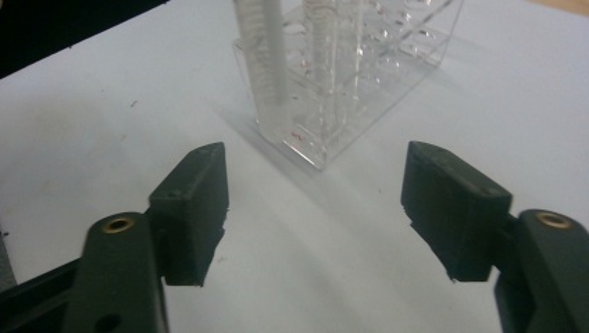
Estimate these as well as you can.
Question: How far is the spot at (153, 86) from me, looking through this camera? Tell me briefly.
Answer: 293 millimetres from the camera.

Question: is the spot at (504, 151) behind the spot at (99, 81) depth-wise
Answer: no

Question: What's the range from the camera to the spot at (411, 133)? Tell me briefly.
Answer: About 229 millimetres.

